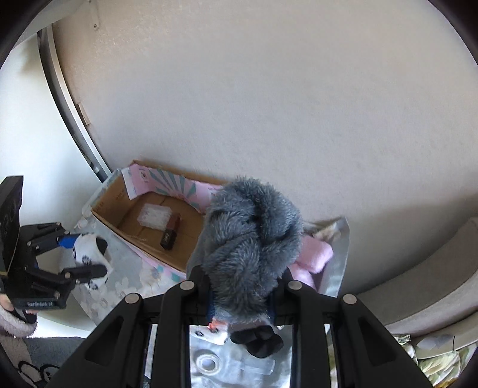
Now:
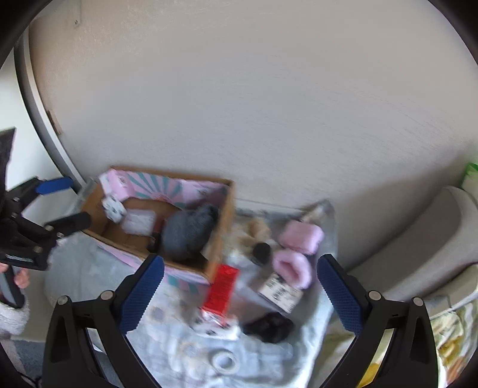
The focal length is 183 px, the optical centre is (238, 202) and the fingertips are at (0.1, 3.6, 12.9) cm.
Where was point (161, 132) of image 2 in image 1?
[177, 133]
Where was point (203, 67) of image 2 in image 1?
[211, 71]
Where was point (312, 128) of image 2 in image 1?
[323, 137]
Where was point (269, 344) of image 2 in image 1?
[254, 356]
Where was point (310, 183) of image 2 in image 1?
[325, 197]
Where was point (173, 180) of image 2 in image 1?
[189, 180]
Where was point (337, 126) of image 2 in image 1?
[352, 136]
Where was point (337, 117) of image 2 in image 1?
[351, 126]
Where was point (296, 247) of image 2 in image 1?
[303, 264]
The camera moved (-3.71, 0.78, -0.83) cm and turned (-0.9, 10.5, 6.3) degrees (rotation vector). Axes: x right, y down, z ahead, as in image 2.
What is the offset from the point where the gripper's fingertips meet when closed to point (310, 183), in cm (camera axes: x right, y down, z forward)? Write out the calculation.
Same point in image 1: (325, 197)
Lens distortion: small
Corrected for the turn = (325, 197) rotated by (0.9, -10.5, -6.3) degrees = (286, 187)
Parallax in x = 286 - 310 = -24 px
Pixels from centre = 286 - 238 = 48 px
Depth = (focal length × move right - pixels from centre × move ahead) / parallax = (183 × (-3.71) - 48 × (-0.83)) / (-24) = (-678.93 - (-39.84)) / (-24) = -639.09 / (-24) = 26.6 cm
Right of the camera ≈ 11.2 cm
Down from the camera ≈ -3.0 cm
Offset = (right, down, depth) - fingertips = (11.2, -3.0, 26.6) - (0.1, 3.6, 12.9) = (11.1, -6.6, 13.7) cm
Is that point where the fingertips would close? no
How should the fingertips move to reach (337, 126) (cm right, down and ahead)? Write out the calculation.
Same point in image 1: (352, 136)
Lens distortion: noticeable, but triangulation still works here
Corrected for the turn = (352, 136) rotated by (0.9, -10.5, -6.3) degrees = (303, 129)
Parallax in x = 303 - 337 = -34 px
Pixels from centre = 303 - 238 = 65 px
Depth = (focal length × move right - pixels from centre × move ahead) / parallax = (183 × (-3.71) - 65 × (-0.83)) / (-34) = (-678.93 - (-53.95)) / (-34) = -624.98 / (-34) = 18.4 cm
Right of the camera ≈ 12.0 cm
Down from the camera ≈ -9.2 cm
Offset = (right, down, depth) - fingertips = (12.0, -9.2, 18.4) - (0.1, 3.6, 12.9) = (11.9, -12.8, 5.5) cm
Is that point where the fingertips would close? no
